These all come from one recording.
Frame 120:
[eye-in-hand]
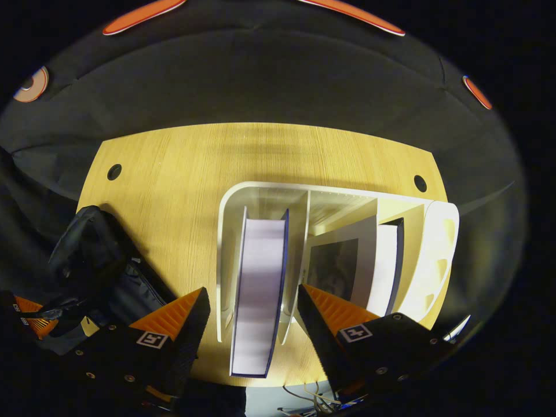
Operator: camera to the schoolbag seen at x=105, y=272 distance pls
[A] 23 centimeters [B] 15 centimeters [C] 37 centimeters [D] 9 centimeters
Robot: [A] 23 centimeters
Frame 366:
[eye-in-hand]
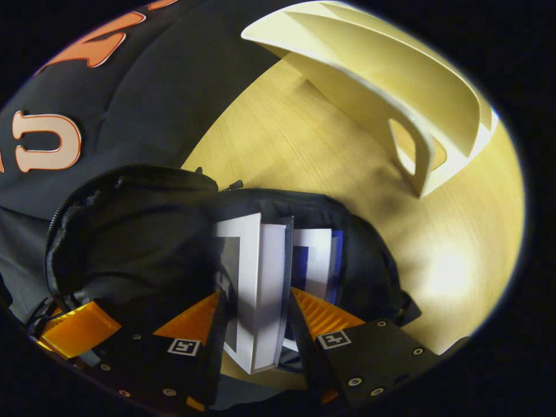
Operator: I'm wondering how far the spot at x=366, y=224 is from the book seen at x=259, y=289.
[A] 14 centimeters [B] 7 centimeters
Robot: [A] 14 centimeters
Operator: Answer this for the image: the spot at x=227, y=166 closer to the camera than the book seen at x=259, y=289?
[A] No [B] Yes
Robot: [A] No
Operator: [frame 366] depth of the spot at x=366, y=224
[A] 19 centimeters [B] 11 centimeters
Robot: [A] 19 centimeters
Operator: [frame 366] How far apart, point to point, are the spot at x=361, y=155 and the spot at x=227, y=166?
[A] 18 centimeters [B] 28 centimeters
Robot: [B] 28 centimeters
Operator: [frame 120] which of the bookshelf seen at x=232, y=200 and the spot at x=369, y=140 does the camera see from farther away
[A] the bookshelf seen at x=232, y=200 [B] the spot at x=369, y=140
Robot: [B] the spot at x=369, y=140
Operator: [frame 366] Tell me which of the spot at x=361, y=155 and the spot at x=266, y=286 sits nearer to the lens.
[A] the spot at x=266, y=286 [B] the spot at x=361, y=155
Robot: [A] the spot at x=266, y=286
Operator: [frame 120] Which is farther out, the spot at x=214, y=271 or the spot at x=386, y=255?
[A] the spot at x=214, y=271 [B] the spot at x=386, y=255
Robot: [A] the spot at x=214, y=271
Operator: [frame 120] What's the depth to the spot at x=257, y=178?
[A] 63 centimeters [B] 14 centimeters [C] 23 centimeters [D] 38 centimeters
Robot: [D] 38 centimeters
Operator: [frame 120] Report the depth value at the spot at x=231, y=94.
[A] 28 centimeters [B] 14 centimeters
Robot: [A] 28 centimeters
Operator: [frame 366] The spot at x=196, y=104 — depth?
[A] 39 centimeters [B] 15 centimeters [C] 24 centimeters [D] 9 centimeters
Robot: [A] 39 centimeters
